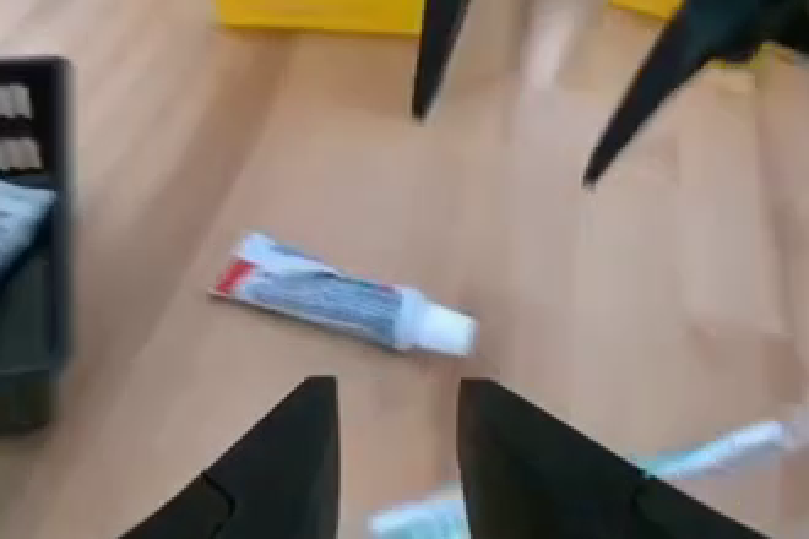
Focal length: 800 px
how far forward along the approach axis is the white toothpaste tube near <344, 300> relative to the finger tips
180 millimetres
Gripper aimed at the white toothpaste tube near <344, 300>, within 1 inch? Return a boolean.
false
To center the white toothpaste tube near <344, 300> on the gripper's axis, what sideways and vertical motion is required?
left: 5 millimetres; down: 52 millimetres
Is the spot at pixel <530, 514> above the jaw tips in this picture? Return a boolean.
false
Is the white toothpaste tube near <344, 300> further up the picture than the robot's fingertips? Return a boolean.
true
